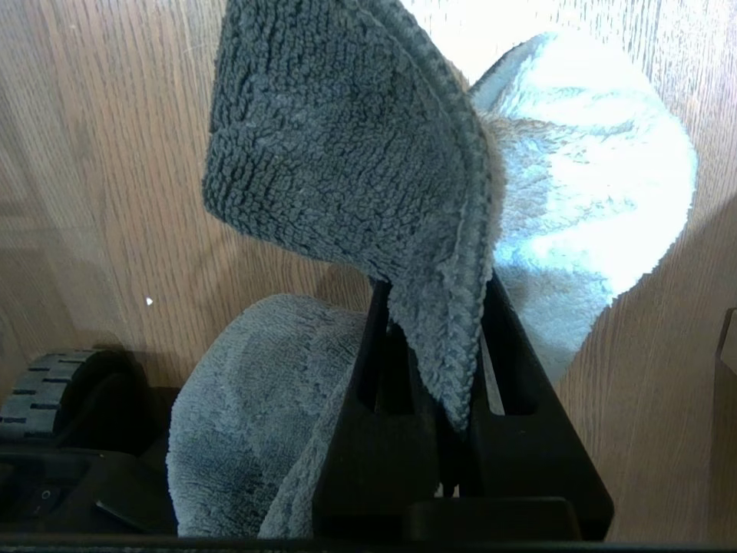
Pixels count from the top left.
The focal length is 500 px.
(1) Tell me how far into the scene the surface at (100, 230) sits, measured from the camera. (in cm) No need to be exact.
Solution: ~51 centimeters
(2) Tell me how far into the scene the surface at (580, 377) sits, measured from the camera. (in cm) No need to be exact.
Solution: ~53 centimeters
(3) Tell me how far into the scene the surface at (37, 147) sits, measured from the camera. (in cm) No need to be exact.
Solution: ~48 centimeters
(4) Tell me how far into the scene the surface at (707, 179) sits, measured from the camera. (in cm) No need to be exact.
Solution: ~43 centimeters
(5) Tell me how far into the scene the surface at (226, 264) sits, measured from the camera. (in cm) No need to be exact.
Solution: ~51 centimeters
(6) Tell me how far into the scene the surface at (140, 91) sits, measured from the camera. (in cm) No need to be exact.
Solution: ~45 centimeters
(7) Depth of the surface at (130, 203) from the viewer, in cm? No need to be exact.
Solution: ~50 centimeters
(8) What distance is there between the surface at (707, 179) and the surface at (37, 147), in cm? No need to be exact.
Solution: ~63 centimeters
